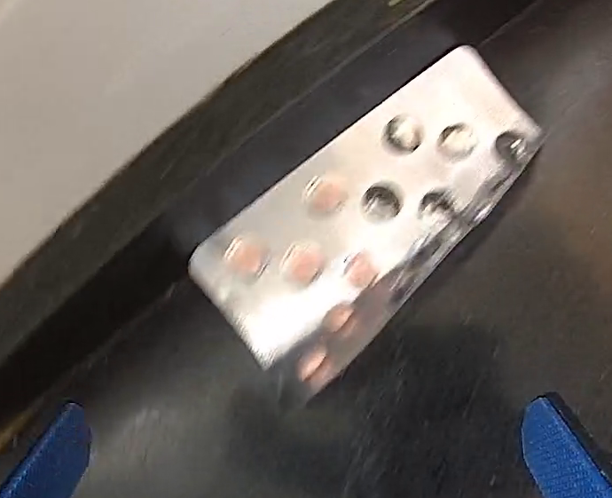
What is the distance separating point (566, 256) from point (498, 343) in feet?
0.112

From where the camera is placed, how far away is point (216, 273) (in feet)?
0.530

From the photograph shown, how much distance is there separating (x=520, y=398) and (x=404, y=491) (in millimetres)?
46

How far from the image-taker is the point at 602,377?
146 millimetres

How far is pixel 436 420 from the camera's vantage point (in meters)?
0.156

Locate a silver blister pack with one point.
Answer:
(366,225)

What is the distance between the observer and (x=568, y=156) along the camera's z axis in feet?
0.517

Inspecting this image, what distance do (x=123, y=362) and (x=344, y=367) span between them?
0.251 feet

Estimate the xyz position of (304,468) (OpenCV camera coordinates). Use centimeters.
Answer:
(0.0, 6.9, 16.1)

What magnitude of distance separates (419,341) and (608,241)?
0.221 ft

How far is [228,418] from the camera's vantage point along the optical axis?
16.8 cm

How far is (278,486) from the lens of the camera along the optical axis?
161 mm

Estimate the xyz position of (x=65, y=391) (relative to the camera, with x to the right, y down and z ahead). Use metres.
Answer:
(-0.087, 0.051, 0.178)

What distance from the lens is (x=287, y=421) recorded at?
164mm

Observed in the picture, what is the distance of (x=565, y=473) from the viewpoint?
0.293 ft
